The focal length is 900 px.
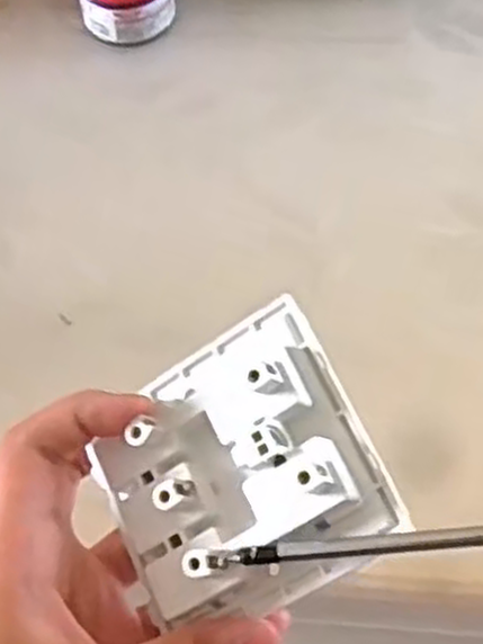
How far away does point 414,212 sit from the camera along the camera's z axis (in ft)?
1.63

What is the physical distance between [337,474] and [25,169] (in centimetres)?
34.1

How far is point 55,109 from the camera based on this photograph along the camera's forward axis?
55.2cm

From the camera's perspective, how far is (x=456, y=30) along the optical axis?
56.6 cm

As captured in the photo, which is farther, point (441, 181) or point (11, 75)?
point (11, 75)

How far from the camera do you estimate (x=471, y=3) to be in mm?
581

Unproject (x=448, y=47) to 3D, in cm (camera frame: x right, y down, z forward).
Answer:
(12.0, -15.6, 55.6)

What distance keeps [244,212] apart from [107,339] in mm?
104

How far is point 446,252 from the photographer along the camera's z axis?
48.5 cm

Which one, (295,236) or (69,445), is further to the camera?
(295,236)

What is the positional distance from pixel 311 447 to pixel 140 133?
1.064 feet

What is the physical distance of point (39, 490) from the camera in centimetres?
25.7

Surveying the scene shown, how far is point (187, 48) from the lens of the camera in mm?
572

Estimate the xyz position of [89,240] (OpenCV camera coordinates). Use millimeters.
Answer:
(-81, -42, 491)

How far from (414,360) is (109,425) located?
0.775 ft

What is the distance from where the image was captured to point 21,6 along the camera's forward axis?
0.61 metres

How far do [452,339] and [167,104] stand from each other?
21.6cm

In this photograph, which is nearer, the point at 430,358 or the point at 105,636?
the point at 105,636

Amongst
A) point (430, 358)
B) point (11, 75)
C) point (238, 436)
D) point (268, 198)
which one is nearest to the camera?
point (238, 436)

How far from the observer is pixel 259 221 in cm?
50.1

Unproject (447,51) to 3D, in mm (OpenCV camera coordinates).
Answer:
(119, -153, 553)

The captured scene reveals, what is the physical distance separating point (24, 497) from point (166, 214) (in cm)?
27.1

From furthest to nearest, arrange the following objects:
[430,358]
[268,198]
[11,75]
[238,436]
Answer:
[11,75] > [268,198] > [430,358] > [238,436]
